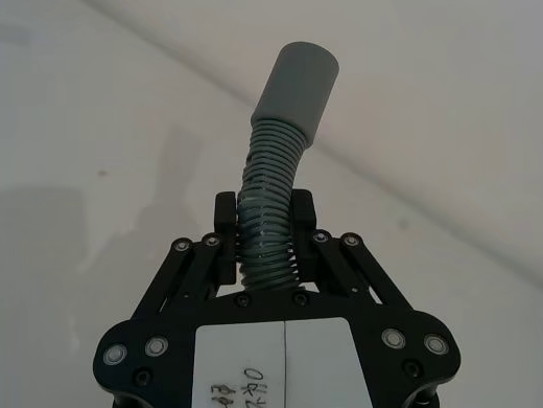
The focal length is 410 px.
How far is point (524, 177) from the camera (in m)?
0.347
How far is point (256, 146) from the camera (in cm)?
16.6
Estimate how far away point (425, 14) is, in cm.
30.6
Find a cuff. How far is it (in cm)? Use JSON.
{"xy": [298, 86], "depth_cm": 17.0}
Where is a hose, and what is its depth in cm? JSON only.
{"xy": [270, 193], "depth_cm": 15.9}
